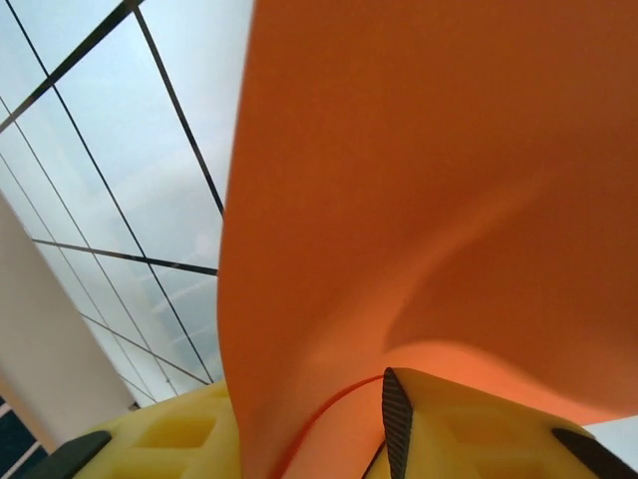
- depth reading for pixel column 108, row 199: 21.6 cm
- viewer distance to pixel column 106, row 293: 33.2 cm
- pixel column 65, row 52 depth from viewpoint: 16.3 cm
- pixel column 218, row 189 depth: 13.9 cm
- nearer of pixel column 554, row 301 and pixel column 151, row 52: Pixel column 554, row 301
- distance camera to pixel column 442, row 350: 9.8 cm
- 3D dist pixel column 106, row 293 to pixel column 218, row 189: 24.9 cm
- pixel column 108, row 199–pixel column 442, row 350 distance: 19.6 cm
